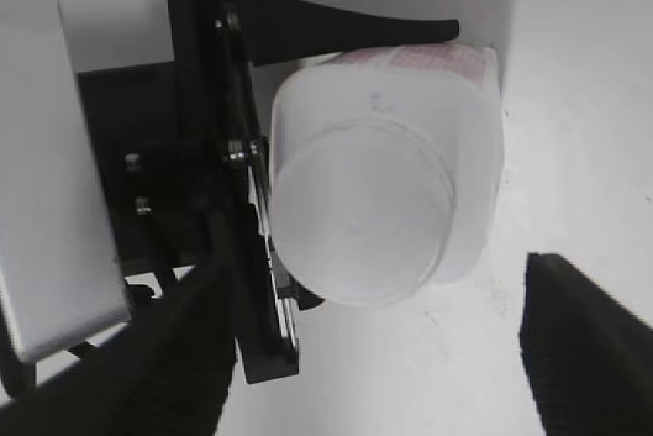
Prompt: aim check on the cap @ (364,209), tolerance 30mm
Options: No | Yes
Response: Yes

